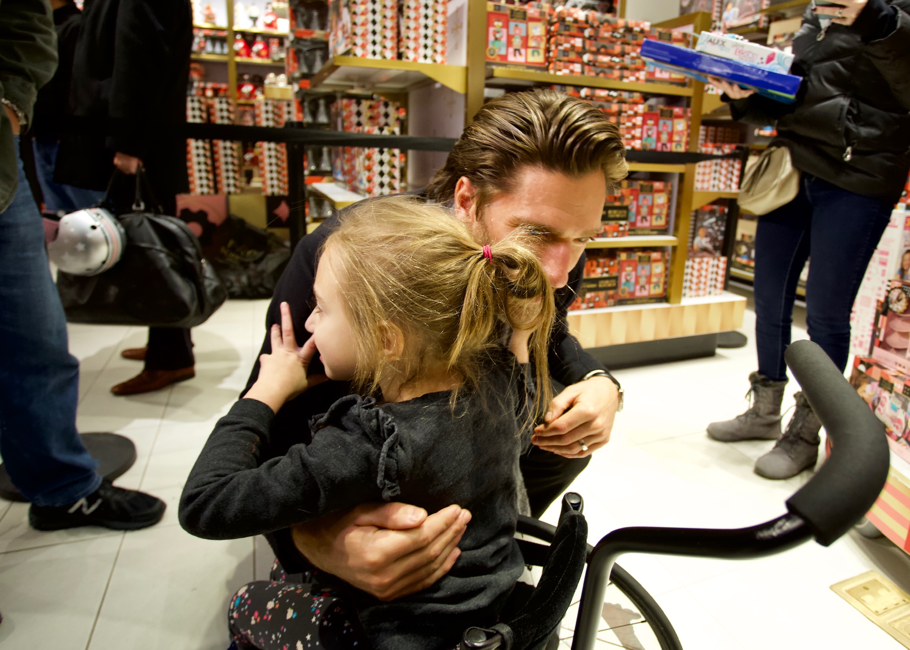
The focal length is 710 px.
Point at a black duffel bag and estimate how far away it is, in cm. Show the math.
Pixel: (147, 276)
Endpoints: (61, 301), (205, 260)
Size in the image = sqrt((205 - 61)^2 + (301 - 260)^2) = 150 px
Real size: about 37.8 cm
Depth = focal length * real size / size in the image = 710 * 37.8 / 150 = 178.9 cm
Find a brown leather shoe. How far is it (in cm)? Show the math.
Pixel: (153, 381)
Endpoints: (111, 390), (195, 371)
Size in the image = sqrt((195 - 111)^2 + (390 - 371)^2) = 86 px
Real size: about 28.6 cm
Depth = focal length * real size / size in the image = 710 * 28.6 / 86 = 236.1 cm
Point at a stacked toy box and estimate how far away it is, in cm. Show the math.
Pixel: (729, 63)
Endpoints: (641, 45), (800, 77)
Size in the image = sqrt((800 - 641)^2 + (77 - 45)^2) = 162 px
Real size: about 40.7 cm
Depth = focal length * real size / size in the image = 710 * 40.7 / 162 = 178.4 cm
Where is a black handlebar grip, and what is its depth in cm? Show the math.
Pixel: (847, 450)
Endpoints: (816, 344), (847, 530)
Size in the image = sqrt((847 - 816)^2 + (530 - 344)^2) = 189 px
Real size: about 17.8 cm
Depth = focal length * real size / size in the image = 710 * 17.8 / 189 = 66.9 cm
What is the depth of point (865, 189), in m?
1.711
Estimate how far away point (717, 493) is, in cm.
186.2
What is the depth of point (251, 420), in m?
0.997
